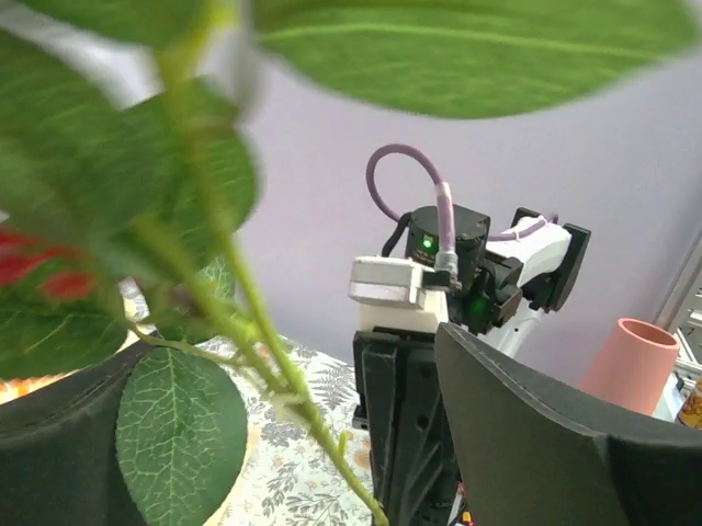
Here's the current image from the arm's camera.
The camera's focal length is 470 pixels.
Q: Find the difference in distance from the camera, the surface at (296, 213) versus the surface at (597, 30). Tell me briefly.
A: Estimated 0.846 m.
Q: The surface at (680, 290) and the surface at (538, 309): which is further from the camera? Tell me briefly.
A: Probably the surface at (680, 290).
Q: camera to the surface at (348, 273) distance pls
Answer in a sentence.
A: The depth is 1.021 m.
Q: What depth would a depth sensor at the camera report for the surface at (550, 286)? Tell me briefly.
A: 0.622 m.
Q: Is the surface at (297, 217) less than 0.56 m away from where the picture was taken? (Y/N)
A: N.
